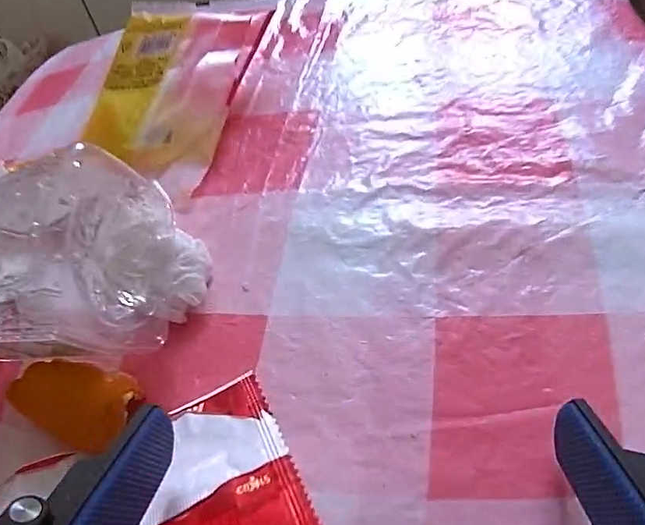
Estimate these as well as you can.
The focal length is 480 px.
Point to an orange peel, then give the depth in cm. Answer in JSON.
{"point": [67, 397], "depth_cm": 13.3}

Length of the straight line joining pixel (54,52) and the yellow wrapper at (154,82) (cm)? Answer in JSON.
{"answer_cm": 127.5}

